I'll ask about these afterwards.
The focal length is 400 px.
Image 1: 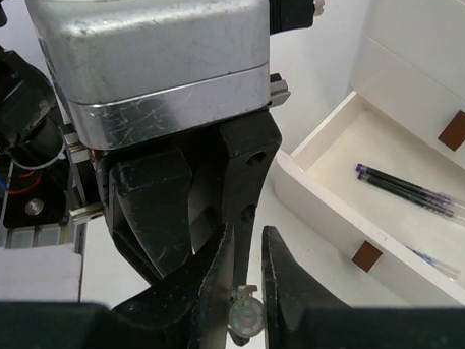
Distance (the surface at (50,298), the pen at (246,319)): 14 in.
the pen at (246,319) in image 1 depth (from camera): 5 in.
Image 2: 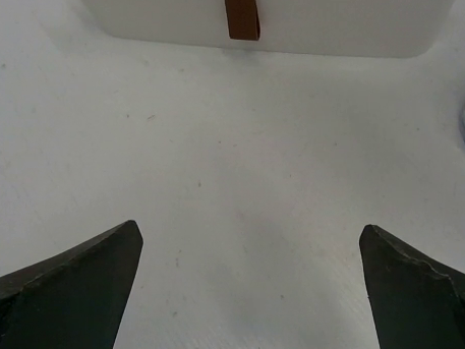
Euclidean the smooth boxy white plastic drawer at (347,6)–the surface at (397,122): 3 in.
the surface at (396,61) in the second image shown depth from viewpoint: 11 in.
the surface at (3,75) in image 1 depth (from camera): 15 in.
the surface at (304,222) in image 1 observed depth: 17 in.
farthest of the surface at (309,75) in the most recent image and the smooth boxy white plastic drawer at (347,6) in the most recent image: The surface at (309,75) in the most recent image.
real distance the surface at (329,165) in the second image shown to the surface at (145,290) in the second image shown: 6 in.
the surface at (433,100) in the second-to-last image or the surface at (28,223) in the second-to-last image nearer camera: The surface at (433,100) in the second-to-last image.
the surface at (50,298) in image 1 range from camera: 17 in.
